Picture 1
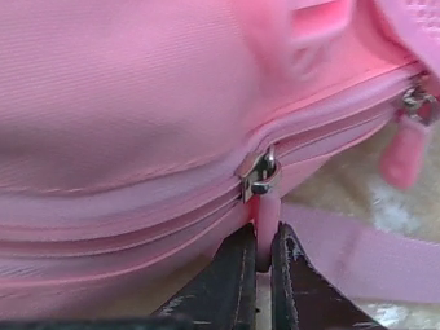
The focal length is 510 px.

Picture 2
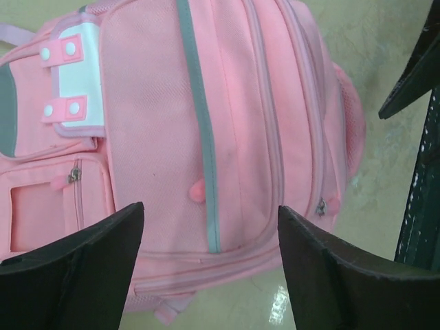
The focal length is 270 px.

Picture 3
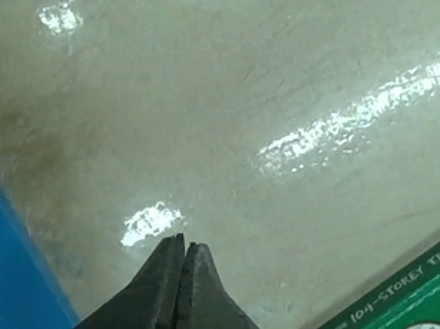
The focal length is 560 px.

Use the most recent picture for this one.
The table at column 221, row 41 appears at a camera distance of 27 cm.
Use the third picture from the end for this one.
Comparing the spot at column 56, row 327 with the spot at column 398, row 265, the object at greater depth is the spot at column 398, row 265.
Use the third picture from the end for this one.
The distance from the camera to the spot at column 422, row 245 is 18 cm.
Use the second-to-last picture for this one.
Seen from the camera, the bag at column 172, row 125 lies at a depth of 22 cm.
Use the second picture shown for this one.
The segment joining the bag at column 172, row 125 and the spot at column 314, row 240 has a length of 15 cm.
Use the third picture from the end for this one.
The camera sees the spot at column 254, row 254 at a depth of 12 cm.
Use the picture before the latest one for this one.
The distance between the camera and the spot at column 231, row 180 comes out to 20 cm.
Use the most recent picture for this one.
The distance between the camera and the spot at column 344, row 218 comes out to 30 cm.
